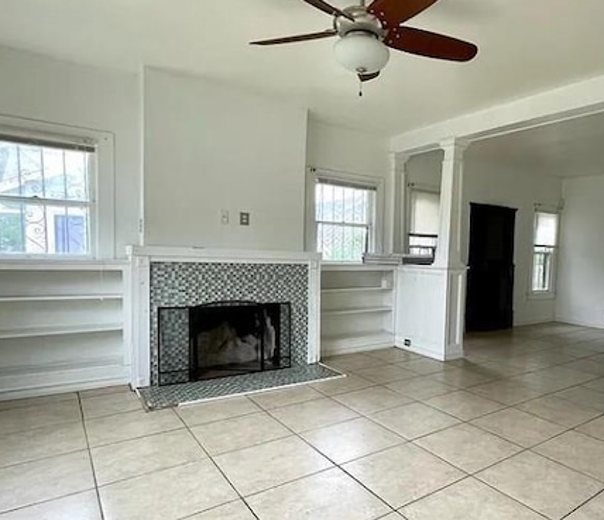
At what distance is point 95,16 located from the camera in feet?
10.3

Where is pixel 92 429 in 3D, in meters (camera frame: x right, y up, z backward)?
(-1.33, -1.09, -2.97)

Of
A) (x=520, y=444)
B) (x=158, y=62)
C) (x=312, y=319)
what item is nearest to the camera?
(x=520, y=444)

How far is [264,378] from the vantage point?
13.3 ft

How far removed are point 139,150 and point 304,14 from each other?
6.43 feet

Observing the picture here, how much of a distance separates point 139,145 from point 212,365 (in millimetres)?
2052

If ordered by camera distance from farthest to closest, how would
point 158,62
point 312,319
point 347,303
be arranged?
point 347,303 > point 312,319 > point 158,62

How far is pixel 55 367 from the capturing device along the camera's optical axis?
3767mm

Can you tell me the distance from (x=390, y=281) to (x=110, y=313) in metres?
3.14

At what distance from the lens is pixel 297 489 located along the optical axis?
2.21 m

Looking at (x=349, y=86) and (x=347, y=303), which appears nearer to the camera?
(x=349, y=86)

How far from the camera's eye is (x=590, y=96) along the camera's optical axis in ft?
11.7

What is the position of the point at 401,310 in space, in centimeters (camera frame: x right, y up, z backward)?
(123, -63, -547)

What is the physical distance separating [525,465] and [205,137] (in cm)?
360

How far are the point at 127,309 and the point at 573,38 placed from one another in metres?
3.77

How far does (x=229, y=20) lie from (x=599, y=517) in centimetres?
346

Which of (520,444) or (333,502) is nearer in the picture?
(333,502)

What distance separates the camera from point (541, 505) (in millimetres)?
2014

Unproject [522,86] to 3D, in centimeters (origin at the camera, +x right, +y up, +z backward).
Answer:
(187, 145, -381)

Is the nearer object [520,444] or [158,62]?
[520,444]

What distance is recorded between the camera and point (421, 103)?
438 centimetres

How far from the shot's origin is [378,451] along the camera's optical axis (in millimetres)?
2598

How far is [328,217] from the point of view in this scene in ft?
17.6
